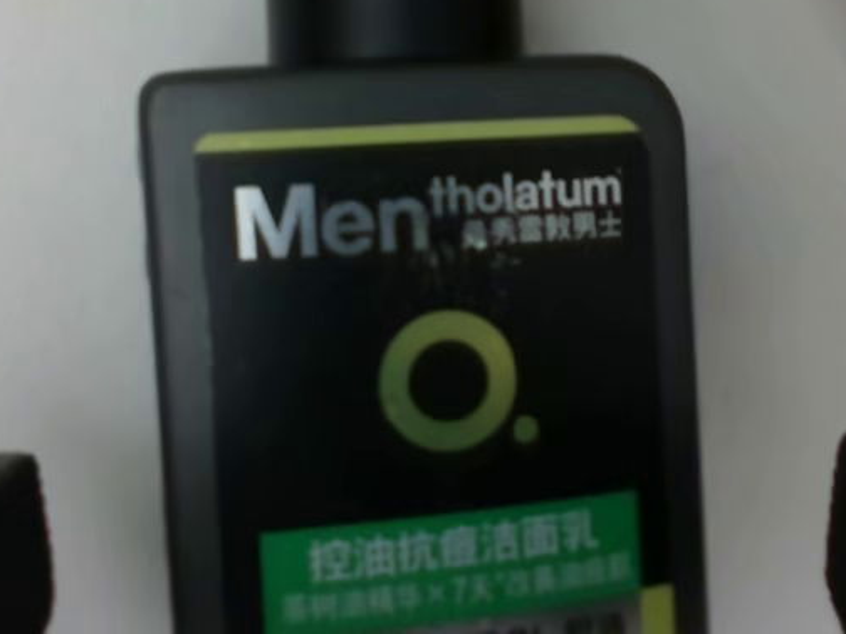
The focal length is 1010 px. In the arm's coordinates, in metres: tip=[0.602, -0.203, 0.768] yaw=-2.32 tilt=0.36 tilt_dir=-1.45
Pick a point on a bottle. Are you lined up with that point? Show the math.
Bottle: pixel (418, 260)
Spot straight below the gripper: (442, 497)
Offset right in the image ≈ -0.004 m
Offset up in the image ≈ 0.029 m
Image right, in the arm's axes = (cos(yaw), sin(yaw)) = (cos(-2.32), sin(-2.32)) = (-0.681, -0.732)
Image up, in the arm's axes = (-sin(yaw), cos(yaw)) = (0.732, -0.681)
Move = offset right · image right + offset up · image up = -0.004 · (-0.681, -0.732) + 0.029 · (0.732, -0.681) = (0.024, -0.017) m
Target = tip + move = (0.602, -0.203) + (0.024, -0.017) = (0.626, -0.220) m
Length of the move = √(0.024² + (-0.017)²) = 0.029 m
Lined up (within 0.02 m)? 0.029 ≥ 0.02, so no
